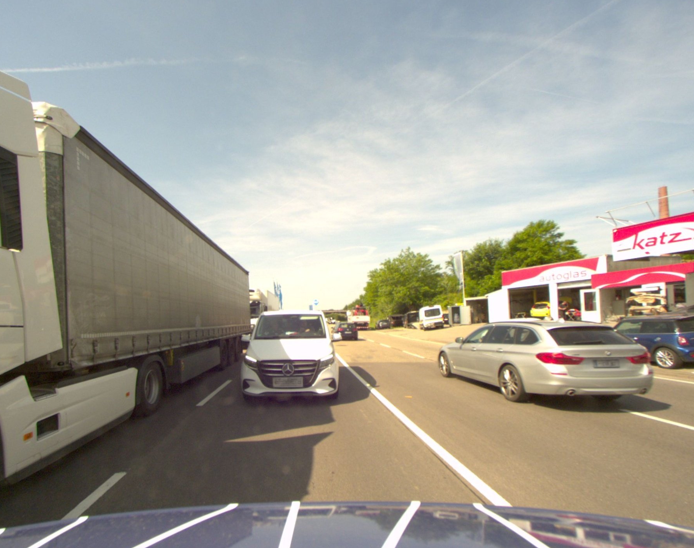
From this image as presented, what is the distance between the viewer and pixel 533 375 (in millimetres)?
6082

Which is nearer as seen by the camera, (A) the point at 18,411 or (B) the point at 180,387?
(A) the point at 18,411

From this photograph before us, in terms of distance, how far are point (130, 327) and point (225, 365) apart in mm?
6733

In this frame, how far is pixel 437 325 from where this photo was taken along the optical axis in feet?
124

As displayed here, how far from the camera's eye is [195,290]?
27.0 ft

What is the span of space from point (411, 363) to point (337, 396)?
6515 millimetres

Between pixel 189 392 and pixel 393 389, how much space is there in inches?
196

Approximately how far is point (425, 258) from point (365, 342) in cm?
3613

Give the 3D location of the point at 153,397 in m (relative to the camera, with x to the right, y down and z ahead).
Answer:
(-3.46, 2.19, 5.68)

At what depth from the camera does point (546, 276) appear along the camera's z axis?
3193 cm

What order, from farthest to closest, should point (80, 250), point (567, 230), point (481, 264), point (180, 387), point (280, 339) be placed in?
point (481, 264) > point (567, 230) > point (280, 339) > point (180, 387) > point (80, 250)

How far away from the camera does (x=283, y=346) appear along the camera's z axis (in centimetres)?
682

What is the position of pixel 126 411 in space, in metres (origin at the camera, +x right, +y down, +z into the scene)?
(-3.24, 2.00, 4.57)

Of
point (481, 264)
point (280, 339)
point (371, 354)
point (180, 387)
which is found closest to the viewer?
point (180, 387)

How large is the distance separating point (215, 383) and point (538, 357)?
24.8 ft

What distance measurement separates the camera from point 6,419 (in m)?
2.57

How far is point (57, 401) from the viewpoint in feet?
10.7

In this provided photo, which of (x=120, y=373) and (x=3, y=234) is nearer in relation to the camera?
(x=3, y=234)

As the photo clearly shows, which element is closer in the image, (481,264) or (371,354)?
(371,354)

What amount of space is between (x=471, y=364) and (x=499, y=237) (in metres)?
45.5

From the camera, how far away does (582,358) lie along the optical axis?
5550 millimetres

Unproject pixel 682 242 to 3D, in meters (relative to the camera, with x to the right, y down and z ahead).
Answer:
(13.56, -1.06, 17.14)

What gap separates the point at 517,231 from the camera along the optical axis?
4553cm
